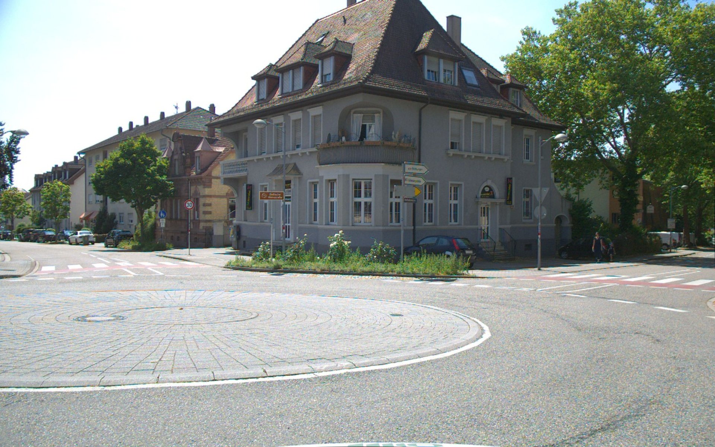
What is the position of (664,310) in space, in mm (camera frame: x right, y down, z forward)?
(6129, 1753, 12227)

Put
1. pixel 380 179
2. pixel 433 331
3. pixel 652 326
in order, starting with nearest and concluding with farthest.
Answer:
pixel 433 331
pixel 652 326
pixel 380 179

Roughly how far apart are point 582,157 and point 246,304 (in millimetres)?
36944

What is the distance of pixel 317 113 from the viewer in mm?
32573

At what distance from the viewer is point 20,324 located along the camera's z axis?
883cm

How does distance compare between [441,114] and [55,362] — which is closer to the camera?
[55,362]

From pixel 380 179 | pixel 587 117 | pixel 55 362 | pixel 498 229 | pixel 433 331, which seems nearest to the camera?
pixel 55 362

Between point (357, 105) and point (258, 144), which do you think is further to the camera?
point (258, 144)

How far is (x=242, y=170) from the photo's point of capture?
131 ft

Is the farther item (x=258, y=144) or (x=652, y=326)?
(x=258, y=144)

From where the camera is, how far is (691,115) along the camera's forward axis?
40530 mm

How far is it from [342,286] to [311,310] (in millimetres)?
6125

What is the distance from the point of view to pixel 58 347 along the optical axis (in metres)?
6.98

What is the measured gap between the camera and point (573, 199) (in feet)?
146

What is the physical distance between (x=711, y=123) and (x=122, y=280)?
38.0 meters

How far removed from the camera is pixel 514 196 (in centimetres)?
3939

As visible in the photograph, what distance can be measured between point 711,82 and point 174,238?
42724mm

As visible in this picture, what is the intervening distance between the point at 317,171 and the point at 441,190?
6806mm

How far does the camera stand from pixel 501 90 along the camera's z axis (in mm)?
41373

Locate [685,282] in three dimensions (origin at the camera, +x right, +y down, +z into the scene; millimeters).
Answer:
(10690, 1978, 19933)

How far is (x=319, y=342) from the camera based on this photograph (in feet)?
24.7

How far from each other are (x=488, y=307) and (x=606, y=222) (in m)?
41.5

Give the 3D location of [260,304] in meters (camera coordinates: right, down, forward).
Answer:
(-2.05, 1.62, 12.06)
